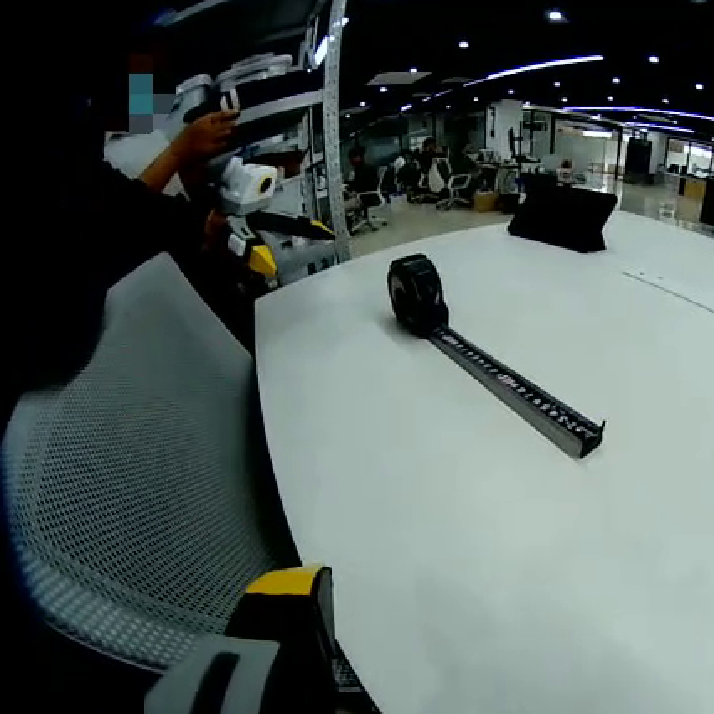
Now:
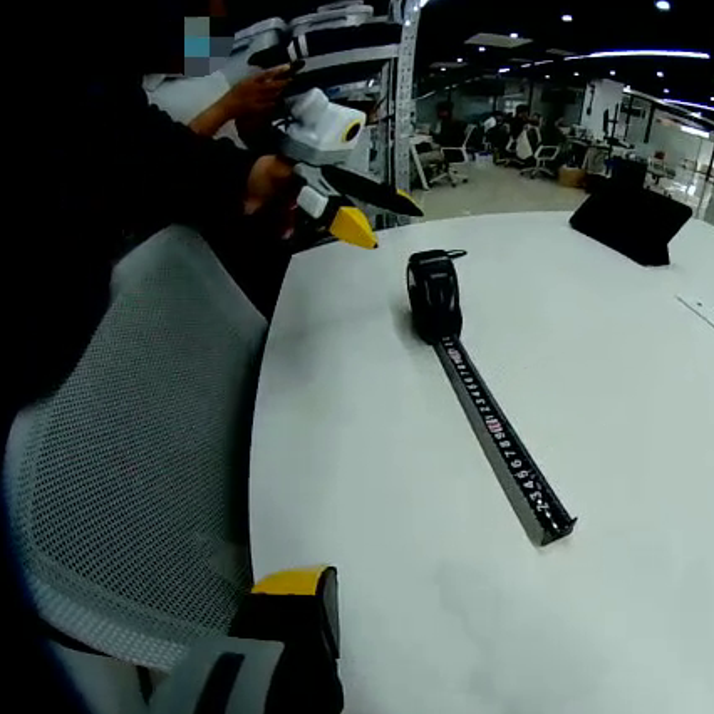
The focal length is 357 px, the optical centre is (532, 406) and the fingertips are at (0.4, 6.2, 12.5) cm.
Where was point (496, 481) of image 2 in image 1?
[524, 422]
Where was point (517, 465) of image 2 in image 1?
[537, 402]
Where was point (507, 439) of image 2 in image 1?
[521, 386]
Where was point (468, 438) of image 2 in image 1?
[485, 396]
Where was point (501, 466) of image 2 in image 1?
[524, 408]
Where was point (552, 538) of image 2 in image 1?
[587, 450]
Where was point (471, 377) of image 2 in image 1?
[471, 351]
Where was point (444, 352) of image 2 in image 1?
[439, 340]
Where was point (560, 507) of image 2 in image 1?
[587, 421]
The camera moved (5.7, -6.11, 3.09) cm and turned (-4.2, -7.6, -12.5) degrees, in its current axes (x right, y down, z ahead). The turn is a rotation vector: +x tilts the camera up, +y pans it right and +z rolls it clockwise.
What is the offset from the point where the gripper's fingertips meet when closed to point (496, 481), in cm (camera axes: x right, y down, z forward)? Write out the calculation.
In image 1: (524, 422)
Lens distortion: small
Without the rotation = (524, 422) rotated by (4.2, 7.6, 12.5) degrees = (571, 399)
Disparity in y = 399 − 481 = -82 px
Pixels from centre = 399 − 406 = -7 px
Depth = (focal length × move down − pixels from centre × move ahead) / disparity = (357 × (-6.11) − (-7) × 3.09) / (-82) = (-2181.27 − (-21.63)) / (-82) = -2159.64 / (-82) = 26.3 cm
Right of the camera ≈ -2.7 cm
Down from the camera ≈ 5.7 cm
Offset = (right, down, depth) − fingertips = (-2.7, 5.7, 26.3) − (0.4, 6.2, 12.5) = (-3.1, -0.5, 13.8) cm
If I closed now, would that point be between the fingertips? no
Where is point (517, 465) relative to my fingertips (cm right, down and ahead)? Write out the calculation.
In image 1: (537, 402)
Lens distortion: small
Without the rotation = (537, 402) rotated by (4.2, 7.6, 12.5) degrees = (588, 382)
Disparity in y = 382 − 465 = -83 px
Pixels from centre = 382 − 406 = -24 px
Depth = (focal length × move down − pixels from centre × move ahead) / disparity = (357 × (-6.11) − (-24) × 3.09) / (-83) = (-2181.27 − (-74.16)) / (-83) = -2107.11 / (-83) = 25.4 cm
Right of the camera = (x − centre x) × depth / focal length = (517 − 532) × 25.4 / 357 = -1.1 cm
Down from the camera = (y − centre y) × depth / focal length = (465 − 406) × 25.4 / 357 = 4.2 cm
Offset = (right, down, depth) − fingertips = (-1.1, 4.2, 25.4) − (0.4, 6.2, 12.5) = (-1.5, -2.0, 12.9) cm
If I closed now, would that point be between the fingertips? no
